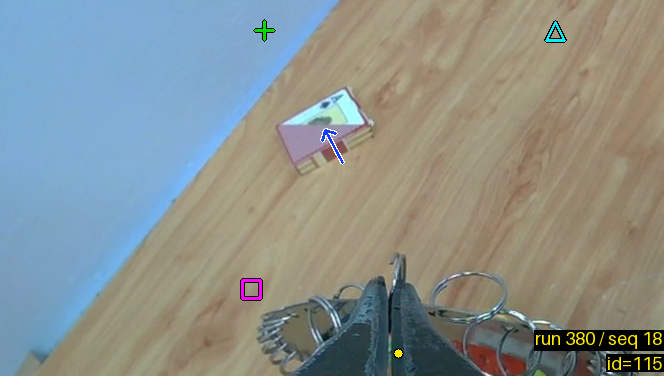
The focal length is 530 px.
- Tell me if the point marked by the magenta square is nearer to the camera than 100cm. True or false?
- true
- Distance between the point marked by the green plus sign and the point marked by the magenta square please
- 30.9cm
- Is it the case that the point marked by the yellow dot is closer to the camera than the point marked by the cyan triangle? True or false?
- true
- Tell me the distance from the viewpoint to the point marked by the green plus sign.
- 64.7cm
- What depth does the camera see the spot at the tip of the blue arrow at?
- 57.1cm
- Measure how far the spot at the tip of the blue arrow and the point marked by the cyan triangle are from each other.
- 27.0cm
